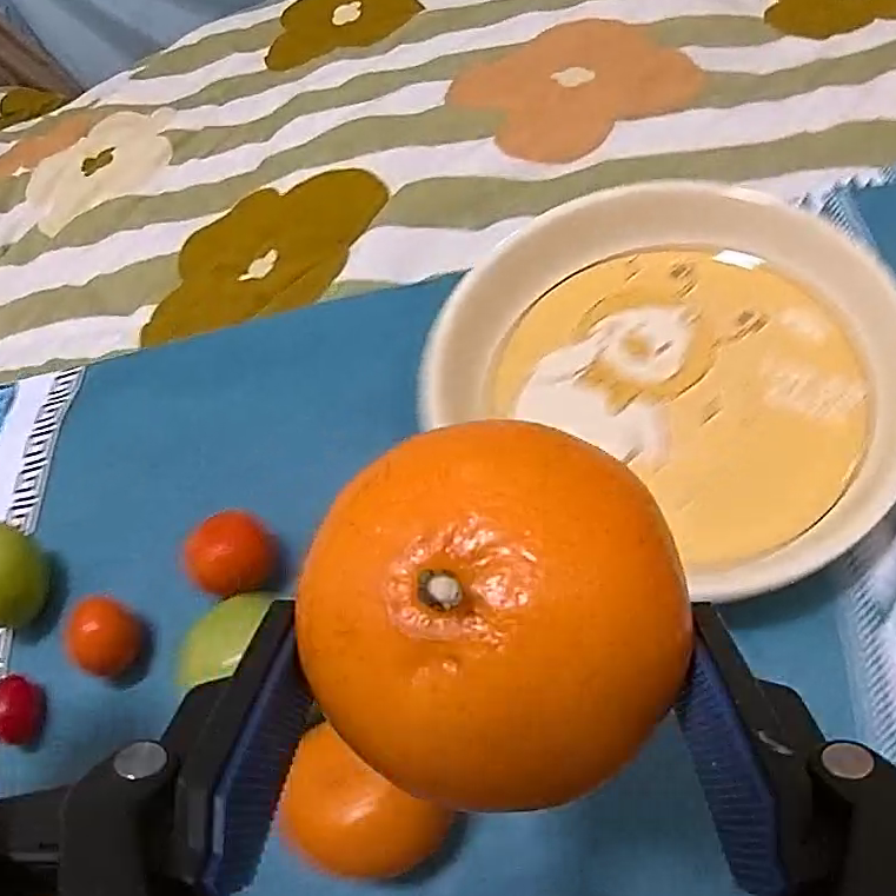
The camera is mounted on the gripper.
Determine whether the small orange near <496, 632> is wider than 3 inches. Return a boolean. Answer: False
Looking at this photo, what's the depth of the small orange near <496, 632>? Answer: Approximately 3.5 inches
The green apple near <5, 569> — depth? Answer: Approximately 11.2 inches
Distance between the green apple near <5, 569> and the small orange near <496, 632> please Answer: Approximately 12.1 inches
